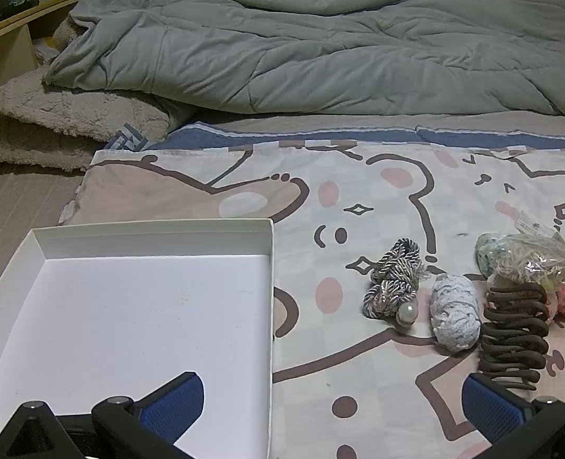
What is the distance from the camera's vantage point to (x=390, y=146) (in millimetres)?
586

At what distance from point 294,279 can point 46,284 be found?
311 mm

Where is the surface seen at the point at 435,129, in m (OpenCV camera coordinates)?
(0.280, -0.195, 0.684)

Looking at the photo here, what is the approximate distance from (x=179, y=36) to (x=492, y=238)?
658 millimetres

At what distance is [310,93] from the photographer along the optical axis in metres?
0.73

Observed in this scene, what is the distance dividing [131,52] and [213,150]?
0.898ft

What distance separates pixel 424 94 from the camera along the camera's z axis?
74.2cm

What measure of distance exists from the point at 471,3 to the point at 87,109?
1.00 m

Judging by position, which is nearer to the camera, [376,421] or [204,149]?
[376,421]

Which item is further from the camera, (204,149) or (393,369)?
(204,149)

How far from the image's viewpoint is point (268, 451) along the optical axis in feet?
0.87

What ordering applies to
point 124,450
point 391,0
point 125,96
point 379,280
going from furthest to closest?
point 391,0 > point 125,96 > point 379,280 > point 124,450

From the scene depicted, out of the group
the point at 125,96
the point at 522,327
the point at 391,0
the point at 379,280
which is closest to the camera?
the point at 522,327

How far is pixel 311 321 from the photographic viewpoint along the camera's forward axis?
0.37 meters

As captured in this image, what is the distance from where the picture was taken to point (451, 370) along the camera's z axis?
1.014 ft

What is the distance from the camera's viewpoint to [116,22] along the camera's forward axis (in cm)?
61.7

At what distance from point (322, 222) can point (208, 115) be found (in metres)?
0.46

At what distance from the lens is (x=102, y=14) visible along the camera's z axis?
2.011 ft

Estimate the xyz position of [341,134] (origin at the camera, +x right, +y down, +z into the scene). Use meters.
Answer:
(0.096, -0.163, 0.650)

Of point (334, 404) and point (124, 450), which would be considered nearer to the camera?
point (124, 450)

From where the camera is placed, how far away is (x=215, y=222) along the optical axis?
0.43 metres

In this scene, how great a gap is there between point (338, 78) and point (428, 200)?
358 millimetres

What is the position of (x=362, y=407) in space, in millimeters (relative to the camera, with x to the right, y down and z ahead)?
(64, 146, 295)
